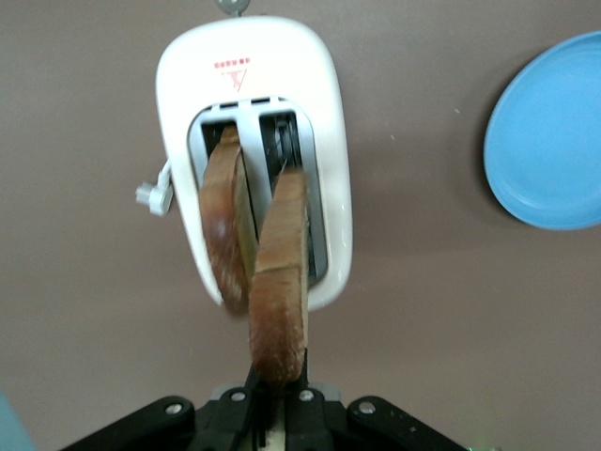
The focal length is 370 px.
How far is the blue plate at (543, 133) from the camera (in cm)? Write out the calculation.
Physical size ≈ 18.4 cm
Edges: (542, 54), (542, 226)
Size in pixels = 226 − 54 = 172 px
Distance from the camera = focal length × physical size / size in pixels = 370 × 18.4 / 172 = 39.6 cm
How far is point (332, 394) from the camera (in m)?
0.139
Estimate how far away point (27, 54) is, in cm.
38.8
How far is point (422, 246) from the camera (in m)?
0.451
